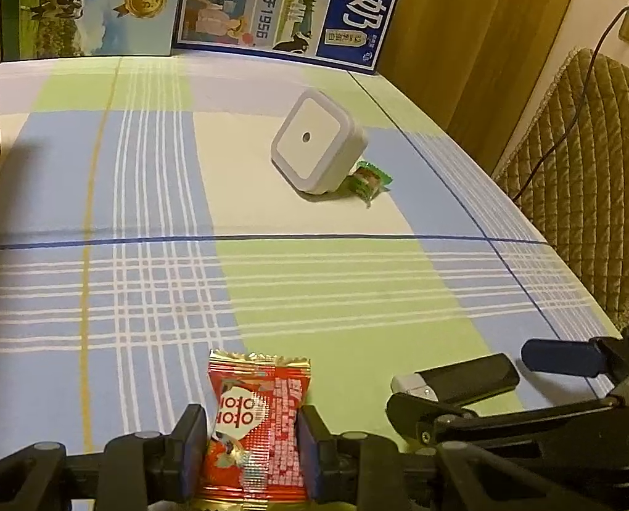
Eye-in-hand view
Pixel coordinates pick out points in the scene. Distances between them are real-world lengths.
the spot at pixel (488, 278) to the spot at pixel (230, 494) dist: 25.7 cm
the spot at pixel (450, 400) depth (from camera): 21.2 cm
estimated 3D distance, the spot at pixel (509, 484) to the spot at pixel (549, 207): 87.0 cm
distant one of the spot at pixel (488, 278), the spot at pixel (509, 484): the spot at pixel (488, 278)
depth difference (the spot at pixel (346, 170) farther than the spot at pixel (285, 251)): 4.6 cm
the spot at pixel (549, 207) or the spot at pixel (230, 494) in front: the spot at pixel (230, 494)
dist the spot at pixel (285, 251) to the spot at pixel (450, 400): 13.2 cm
